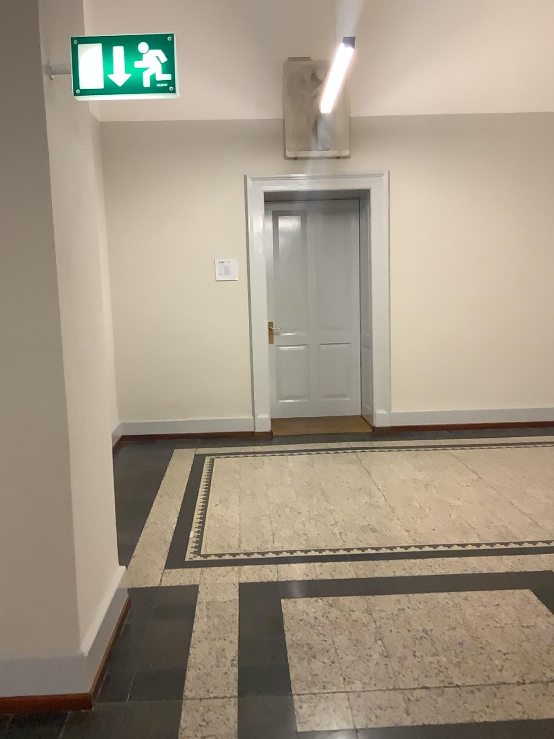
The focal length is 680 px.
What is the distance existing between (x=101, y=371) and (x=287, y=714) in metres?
1.51

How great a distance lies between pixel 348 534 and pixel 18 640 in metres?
2.03

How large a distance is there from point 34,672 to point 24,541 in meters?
0.49

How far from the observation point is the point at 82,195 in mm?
2740

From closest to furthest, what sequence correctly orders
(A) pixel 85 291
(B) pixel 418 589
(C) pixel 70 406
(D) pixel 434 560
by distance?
(C) pixel 70 406, (A) pixel 85 291, (B) pixel 418 589, (D) pixel 434 560

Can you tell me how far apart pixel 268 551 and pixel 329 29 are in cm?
347

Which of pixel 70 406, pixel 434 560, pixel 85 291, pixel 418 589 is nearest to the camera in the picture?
pixel 70 406

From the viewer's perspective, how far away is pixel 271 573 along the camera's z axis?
138 inches

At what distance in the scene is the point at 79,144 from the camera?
2.71 meters

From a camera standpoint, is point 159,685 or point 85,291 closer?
point 159,685

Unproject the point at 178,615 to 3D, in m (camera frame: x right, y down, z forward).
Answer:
(-0.44, 1.11, 3.08)

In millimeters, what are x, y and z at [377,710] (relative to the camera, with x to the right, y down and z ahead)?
(351, 1197, 2407)

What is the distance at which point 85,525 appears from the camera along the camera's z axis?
262cm

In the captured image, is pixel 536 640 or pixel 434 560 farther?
pixel 434 560

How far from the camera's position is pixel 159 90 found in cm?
235

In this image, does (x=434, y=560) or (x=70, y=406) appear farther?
(x=434, y=560)

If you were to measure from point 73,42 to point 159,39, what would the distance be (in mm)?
327

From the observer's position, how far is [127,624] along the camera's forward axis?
9.84 ft

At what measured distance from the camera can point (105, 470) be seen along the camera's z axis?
286 cm

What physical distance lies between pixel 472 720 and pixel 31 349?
1.98 m

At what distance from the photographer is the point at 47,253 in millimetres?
2313

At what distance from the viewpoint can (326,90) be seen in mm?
4741

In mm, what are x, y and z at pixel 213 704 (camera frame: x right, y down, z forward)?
(-226, 1197, 2446)
